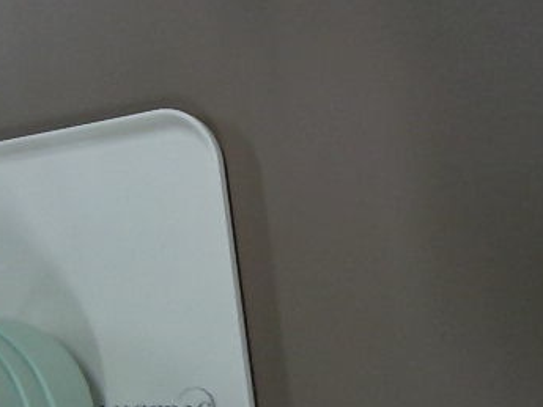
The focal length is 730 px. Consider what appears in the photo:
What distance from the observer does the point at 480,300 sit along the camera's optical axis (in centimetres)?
34.6

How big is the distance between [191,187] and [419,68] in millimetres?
146

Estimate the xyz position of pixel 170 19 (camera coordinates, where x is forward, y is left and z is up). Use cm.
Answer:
(41.2, 5.7, 10.4)

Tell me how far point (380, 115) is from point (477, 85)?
0.05 meters

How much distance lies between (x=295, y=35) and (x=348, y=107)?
49mm

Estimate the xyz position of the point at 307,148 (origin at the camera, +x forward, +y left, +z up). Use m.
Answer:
(0.380, -0.019, 0.029)

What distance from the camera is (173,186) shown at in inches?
16.47

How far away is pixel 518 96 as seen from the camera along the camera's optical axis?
0.33 meters

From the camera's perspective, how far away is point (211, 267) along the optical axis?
411mm

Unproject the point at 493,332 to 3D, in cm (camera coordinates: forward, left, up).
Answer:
(34.5, -10.6, -6.2)

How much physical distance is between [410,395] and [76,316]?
210mm

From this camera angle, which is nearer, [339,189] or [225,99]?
[339,189]

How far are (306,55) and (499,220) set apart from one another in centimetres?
13.0

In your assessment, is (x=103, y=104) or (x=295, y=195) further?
(x=103, y=104)

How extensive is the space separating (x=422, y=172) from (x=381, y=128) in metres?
0.03

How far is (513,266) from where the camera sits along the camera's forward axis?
33.7cm

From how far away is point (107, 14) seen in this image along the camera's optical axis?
16.98 inches

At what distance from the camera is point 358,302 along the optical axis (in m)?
0.38

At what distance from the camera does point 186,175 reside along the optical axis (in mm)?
414

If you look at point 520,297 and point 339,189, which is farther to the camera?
point 339,189

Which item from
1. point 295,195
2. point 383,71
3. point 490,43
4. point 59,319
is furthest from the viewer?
point 59,319

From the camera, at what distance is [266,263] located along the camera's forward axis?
0.40 metres

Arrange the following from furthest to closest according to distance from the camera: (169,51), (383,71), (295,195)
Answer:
(169,51) → (295,195) → (383,71)
